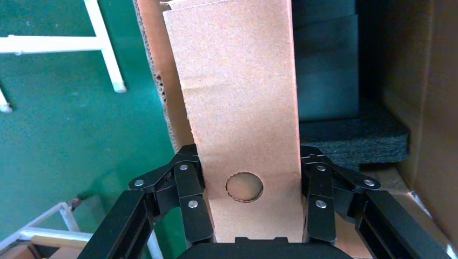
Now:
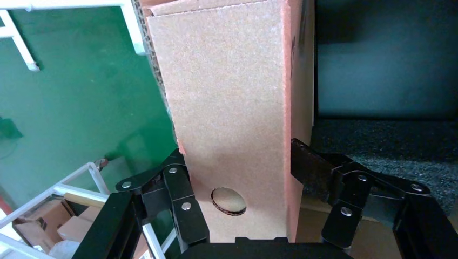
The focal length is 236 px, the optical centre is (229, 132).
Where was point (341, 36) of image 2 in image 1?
hidden
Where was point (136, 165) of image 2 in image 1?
[111, 202]
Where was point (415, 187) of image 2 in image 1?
on the gripper
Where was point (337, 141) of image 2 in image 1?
hidden
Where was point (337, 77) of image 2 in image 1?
hidden
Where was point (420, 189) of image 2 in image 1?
on the gripper
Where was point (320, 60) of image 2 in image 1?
hidden
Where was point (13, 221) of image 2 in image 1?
out of view
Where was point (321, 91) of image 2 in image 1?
hidden
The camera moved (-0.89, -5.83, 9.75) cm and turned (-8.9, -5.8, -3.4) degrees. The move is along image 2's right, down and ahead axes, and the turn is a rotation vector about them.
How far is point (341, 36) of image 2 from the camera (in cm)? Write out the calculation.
Same point in image 1: hidden, so can't triangulate
Depth ≈ 28.3 cm
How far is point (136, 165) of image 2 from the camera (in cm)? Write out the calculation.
Same point in image 1: (111, 202)
Lens distortion: small
With the camera's turn undone = (111, 202) rotated by (8.9, 5.8, 3.4) degrees = (140, 156)
Parallax in y = 156 − 165 = -9 px, too small to triangulate
Depth ≈ 188.0 cm
